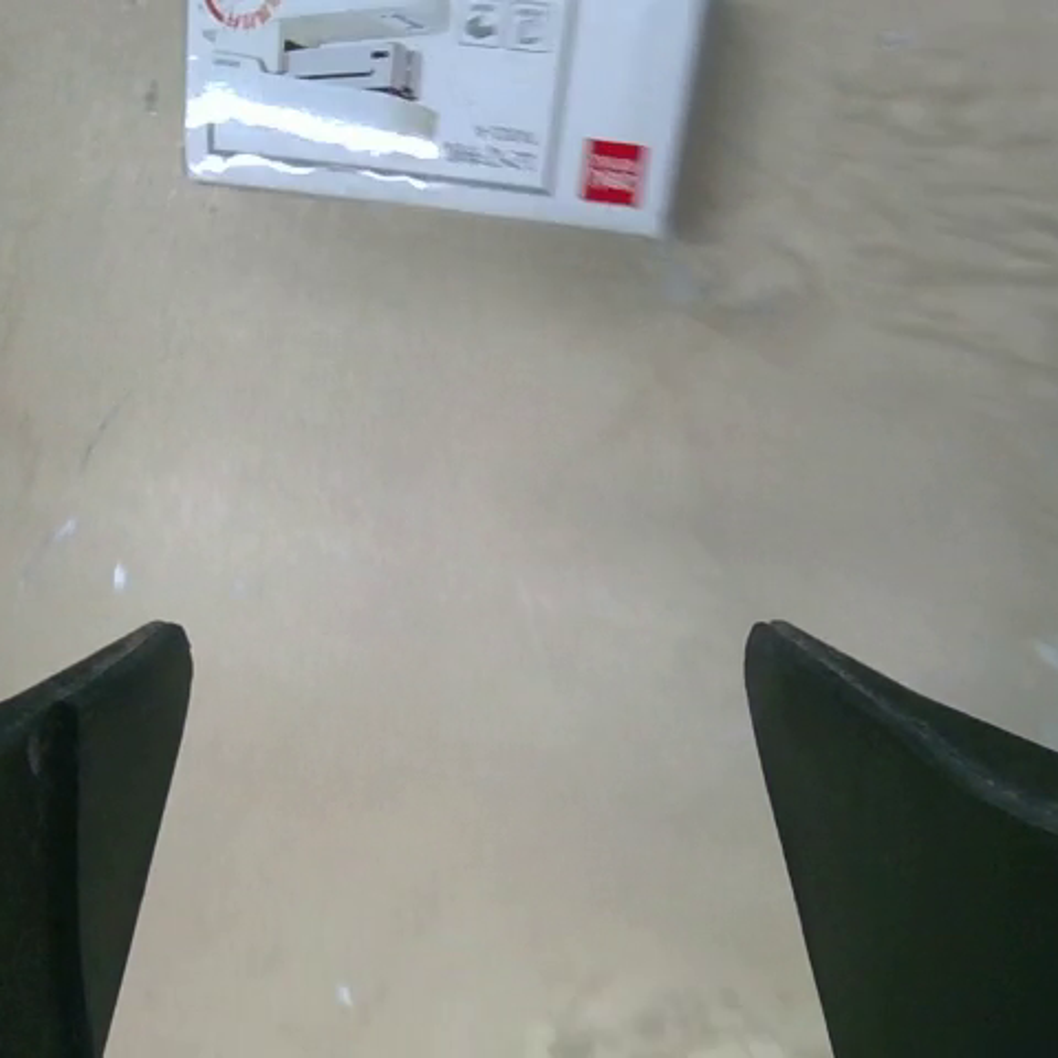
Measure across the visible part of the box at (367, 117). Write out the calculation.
Actual size ≈ 11.5 cm
Opposite edges: (186, 117), (686, 117)
Size in the image = 686 − 186 = 500 px
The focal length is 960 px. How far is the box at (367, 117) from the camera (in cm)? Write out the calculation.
Depth = focal length × actual size / size in the image = 960 × 11.5 / 500 = 22.1 cm
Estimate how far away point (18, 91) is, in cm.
26.1
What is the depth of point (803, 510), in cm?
26.2
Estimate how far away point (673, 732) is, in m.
0.29
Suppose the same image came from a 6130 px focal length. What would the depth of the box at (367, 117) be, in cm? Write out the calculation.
Depth = focal length × actual size / size in the image = 6130 × 11.5 / 500 = 141.0 cm
